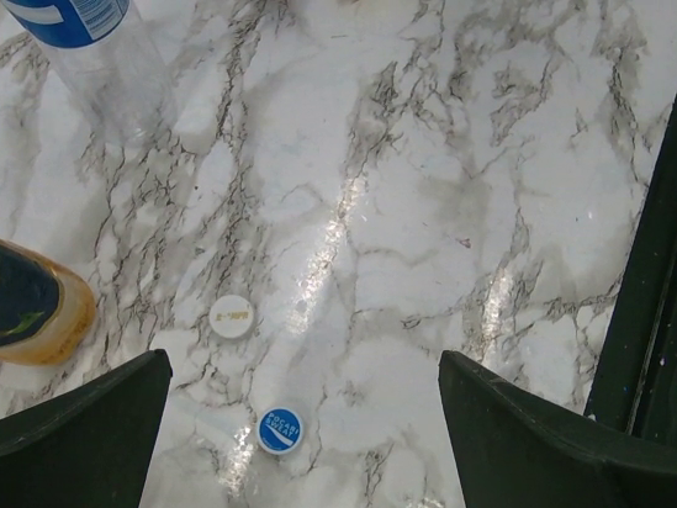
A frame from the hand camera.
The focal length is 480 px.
Which side of the image centre has room free of the white cap at (233, 311), right or left? Answer in JSON.
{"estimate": "right"}
Turn the image upside down: which of the white cap at (233, 311) or the blue label at (63, 24) would now appear higher? Answer in JSON.
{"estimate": "the white cap"}
In a swap of the blue label at (63, 24) and the white cap at (233, 311), is the white cap at (233, 311)'s trip across the image toward the left or right? Answer in JSON.
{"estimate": "left"}
To line up the gripper with the blue label at (63, 24), which way, right or left, should the blue label at (63, 24) be moved in the camera's view? Answer in JSON.
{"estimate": "right"}
